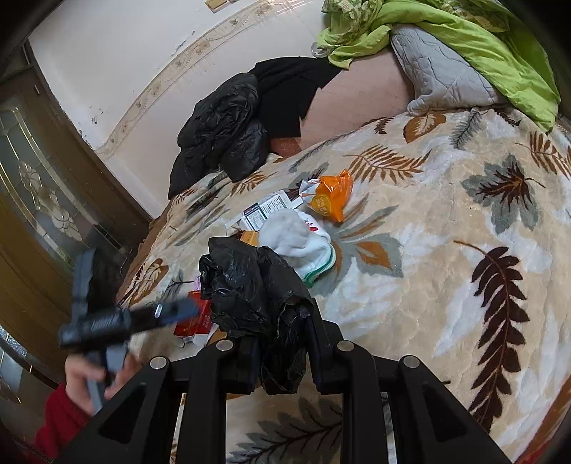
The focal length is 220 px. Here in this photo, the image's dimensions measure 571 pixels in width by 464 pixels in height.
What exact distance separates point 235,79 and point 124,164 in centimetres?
86.9

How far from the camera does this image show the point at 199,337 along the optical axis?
0.26 m

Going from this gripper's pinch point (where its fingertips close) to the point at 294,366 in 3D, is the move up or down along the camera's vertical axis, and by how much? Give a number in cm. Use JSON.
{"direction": "down", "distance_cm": 2.3}

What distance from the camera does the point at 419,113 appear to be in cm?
37.8

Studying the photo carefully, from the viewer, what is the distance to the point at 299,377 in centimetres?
10.0

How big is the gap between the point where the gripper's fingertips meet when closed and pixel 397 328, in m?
0.10

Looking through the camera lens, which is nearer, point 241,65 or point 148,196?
point 241,65

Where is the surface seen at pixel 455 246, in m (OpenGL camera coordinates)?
(0.174, 0.000, -0.167)

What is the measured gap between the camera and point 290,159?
0.56 metres

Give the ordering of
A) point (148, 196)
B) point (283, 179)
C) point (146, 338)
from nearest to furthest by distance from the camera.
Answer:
point (146, 338) → point (283, 179) → point (148, 196)

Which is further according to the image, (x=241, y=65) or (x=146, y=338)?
(x=241, y=65)

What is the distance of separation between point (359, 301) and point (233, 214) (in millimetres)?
339

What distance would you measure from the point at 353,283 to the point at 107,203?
1.23 meters

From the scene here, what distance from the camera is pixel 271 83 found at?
54.7 cm

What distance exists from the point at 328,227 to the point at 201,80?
34.65 inches

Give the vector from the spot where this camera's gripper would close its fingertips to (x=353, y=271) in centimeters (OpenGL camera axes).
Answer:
(7.5, 1.0, -9.4)

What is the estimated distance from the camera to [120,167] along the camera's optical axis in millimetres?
952

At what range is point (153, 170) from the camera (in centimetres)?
100.2

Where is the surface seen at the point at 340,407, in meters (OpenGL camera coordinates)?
(0.046, -0.126, -0.133)

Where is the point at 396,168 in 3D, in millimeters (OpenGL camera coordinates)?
(183, 125, -298)

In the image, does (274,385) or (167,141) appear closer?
(274,385)

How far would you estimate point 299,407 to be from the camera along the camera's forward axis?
147mm

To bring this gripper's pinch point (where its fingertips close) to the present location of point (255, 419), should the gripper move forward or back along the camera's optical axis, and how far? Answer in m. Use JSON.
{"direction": "forward", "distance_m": 0.024}

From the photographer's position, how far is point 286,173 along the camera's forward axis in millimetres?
498

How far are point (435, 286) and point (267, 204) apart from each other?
0.27m

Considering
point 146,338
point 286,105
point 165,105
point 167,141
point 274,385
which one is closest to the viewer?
point 274,385

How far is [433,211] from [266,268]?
0.21 meters
